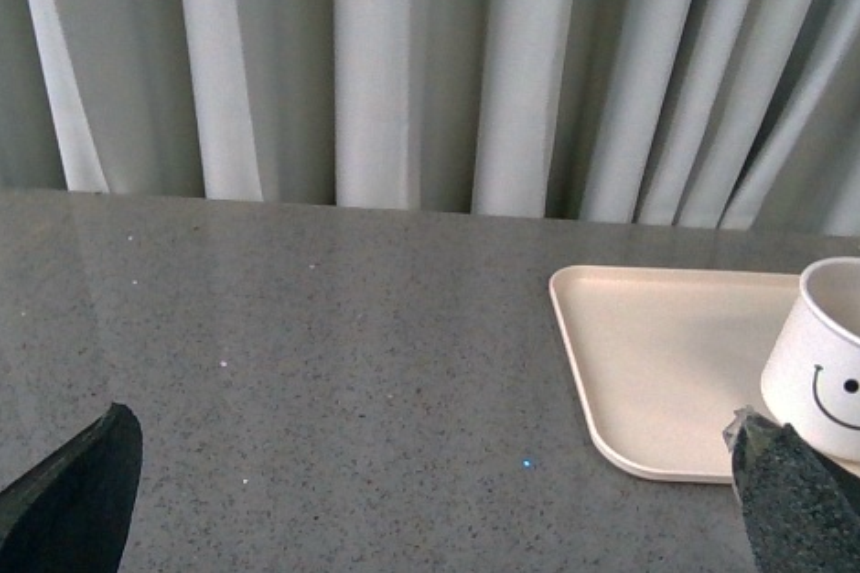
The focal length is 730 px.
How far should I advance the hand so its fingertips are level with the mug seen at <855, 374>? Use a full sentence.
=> For the fingertips to be even with the mug seen at <855, 374>, the arm must advance 23 centimeters.
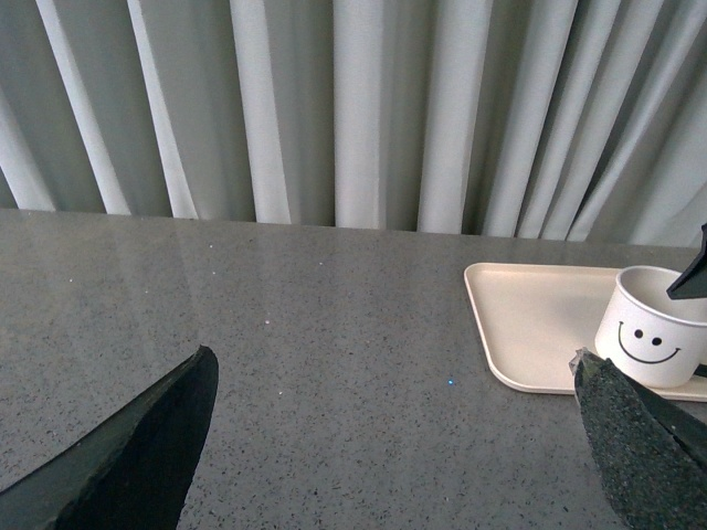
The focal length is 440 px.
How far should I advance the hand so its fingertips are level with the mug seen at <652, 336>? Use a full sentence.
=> For the fingertips to be even with the mug seen at <652, 336>, the arm must advance 22 centimeters.
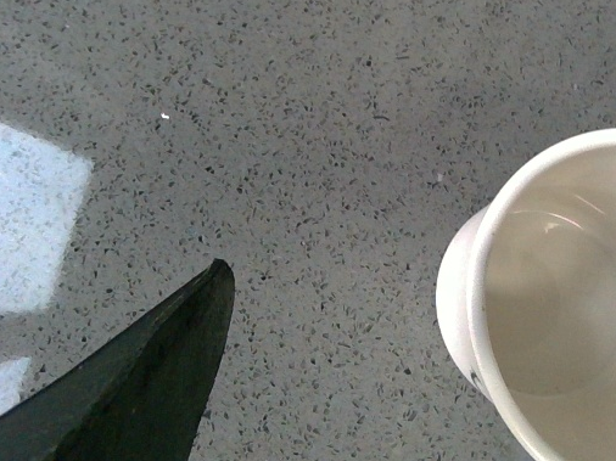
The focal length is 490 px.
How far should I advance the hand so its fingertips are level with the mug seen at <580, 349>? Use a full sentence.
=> For the fingertips to be even with the mug seen at <580, 349>, the arm must advance 5 centimeters.
